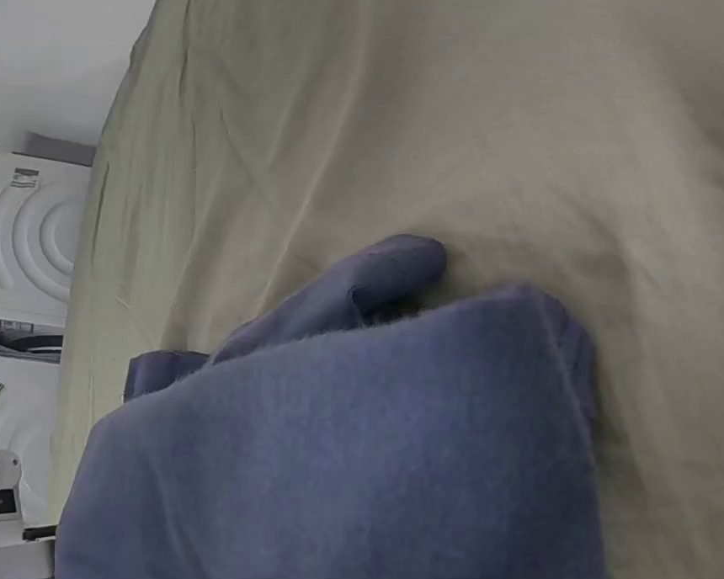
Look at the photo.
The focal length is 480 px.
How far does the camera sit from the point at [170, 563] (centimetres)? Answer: That's 9.5cm.
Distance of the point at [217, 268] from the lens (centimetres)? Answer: It's about 20.3cm away.
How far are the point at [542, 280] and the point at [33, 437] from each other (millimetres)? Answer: My estimate is 1217mm.
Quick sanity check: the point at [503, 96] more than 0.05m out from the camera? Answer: Yes
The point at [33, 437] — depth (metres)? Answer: Somewhere near 0.919m.
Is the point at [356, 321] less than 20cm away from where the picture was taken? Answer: Yes
